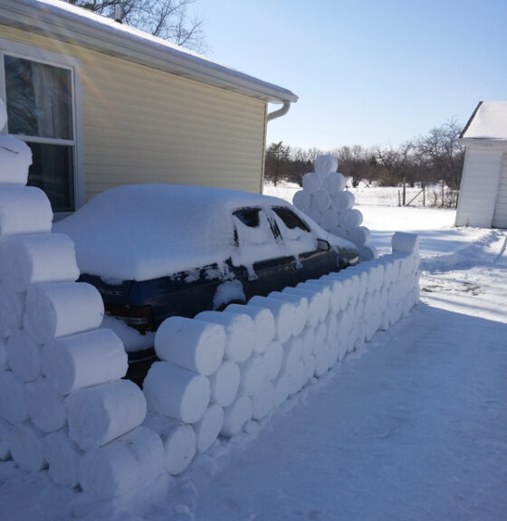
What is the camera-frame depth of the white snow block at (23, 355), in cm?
232.6
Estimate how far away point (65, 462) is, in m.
2.31
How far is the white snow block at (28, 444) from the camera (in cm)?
243.9
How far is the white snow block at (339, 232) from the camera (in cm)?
696.9
